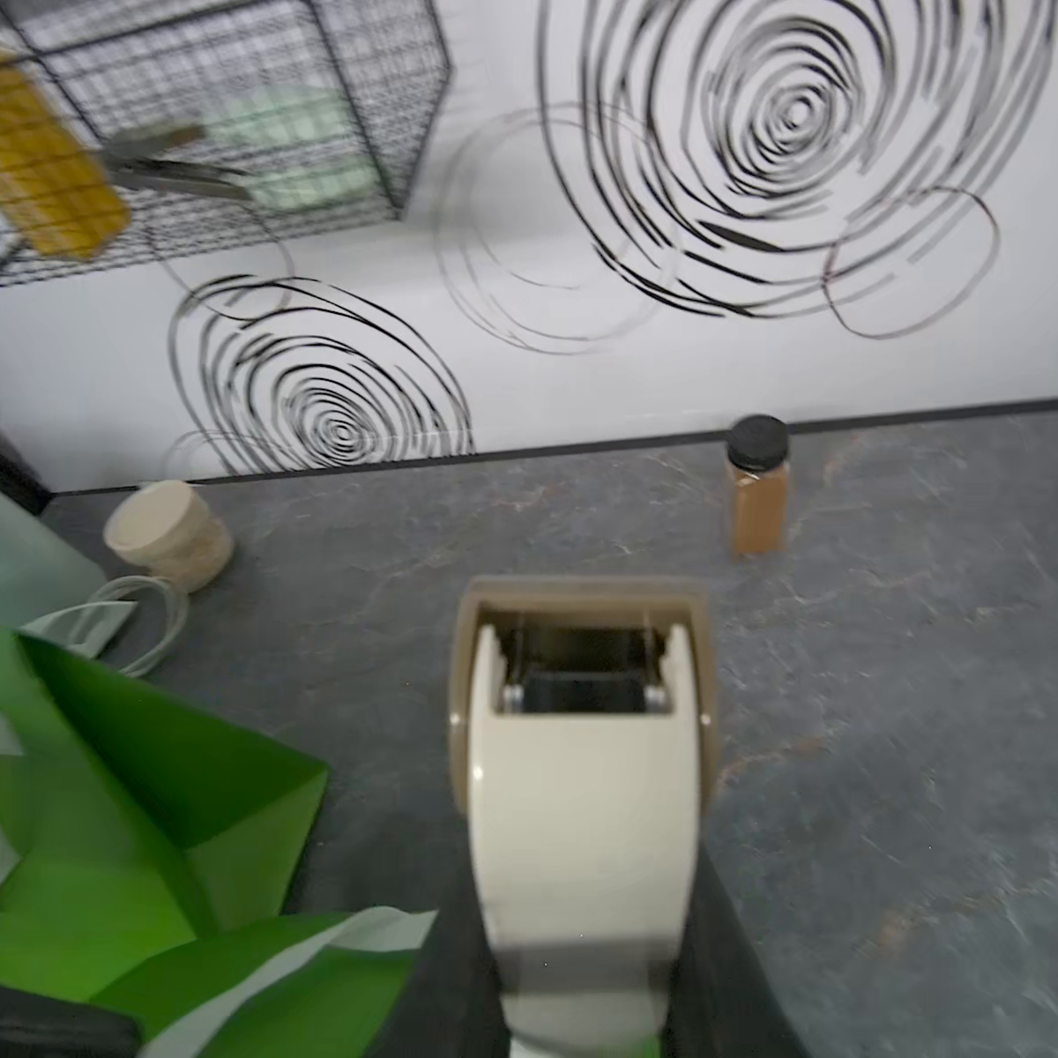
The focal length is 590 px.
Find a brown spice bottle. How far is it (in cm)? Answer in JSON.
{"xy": [758, 438], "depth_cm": 41.0}
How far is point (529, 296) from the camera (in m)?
0.52
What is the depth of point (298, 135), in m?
0.27
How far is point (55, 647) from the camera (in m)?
0.26
